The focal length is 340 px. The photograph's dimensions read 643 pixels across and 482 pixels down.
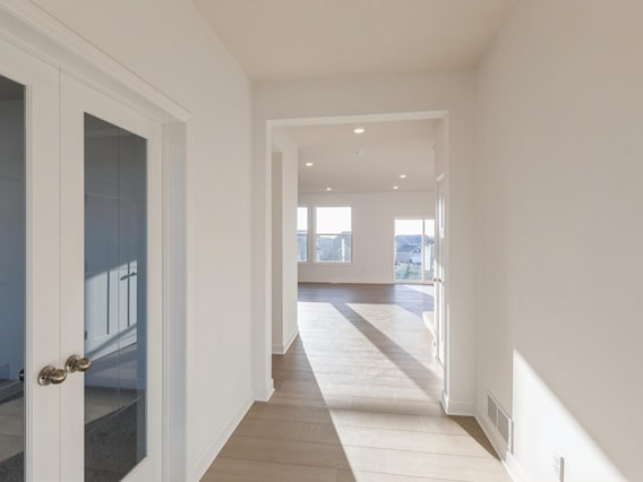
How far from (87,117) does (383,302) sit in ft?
22.6

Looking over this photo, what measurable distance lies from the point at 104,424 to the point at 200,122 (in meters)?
1.67

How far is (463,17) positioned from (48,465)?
9.97 feet

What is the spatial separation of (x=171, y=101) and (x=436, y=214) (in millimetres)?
3180

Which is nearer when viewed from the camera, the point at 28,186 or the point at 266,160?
the point at 28,186

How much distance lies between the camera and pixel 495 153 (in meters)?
2.38

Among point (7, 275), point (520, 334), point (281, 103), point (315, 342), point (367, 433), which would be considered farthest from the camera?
point (315, 342)

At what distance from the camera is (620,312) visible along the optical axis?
1182 mm

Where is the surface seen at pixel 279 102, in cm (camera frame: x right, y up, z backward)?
(-38, 124, -304)

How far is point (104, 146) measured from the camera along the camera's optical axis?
150 centimetres

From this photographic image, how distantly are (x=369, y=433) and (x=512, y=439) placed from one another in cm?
94

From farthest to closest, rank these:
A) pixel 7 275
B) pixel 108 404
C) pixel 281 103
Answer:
pixel 281 103, pixel 108 404, pixel 7 275

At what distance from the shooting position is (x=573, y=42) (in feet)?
4.82

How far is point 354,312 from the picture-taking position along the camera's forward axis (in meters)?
6.53

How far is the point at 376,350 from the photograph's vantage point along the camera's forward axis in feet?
14.4

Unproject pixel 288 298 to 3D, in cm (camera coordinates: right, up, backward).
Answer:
(-44, -76, -449)

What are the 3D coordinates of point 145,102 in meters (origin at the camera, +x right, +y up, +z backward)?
(-0.84, 0.66, -1.61)

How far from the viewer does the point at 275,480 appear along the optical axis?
2009mm

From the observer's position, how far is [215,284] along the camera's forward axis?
228 centimetres

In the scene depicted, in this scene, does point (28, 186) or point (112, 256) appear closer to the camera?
point (28, 186)

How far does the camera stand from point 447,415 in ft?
9.12

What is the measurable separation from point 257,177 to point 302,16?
1.31 metres

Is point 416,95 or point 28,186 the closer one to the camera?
point 28,186
